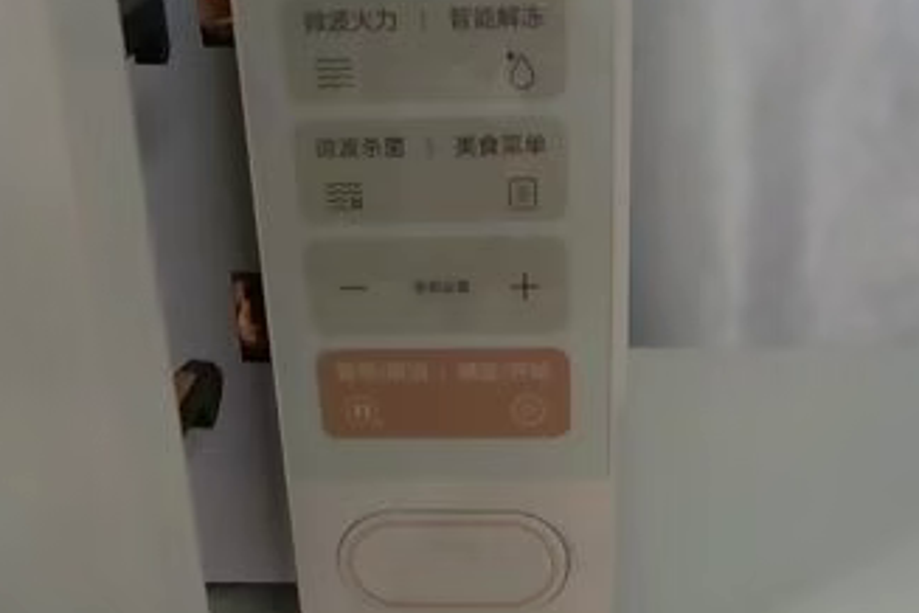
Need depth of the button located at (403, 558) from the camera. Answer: about 27.6 cm
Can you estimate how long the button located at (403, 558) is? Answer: about 5.7 cm
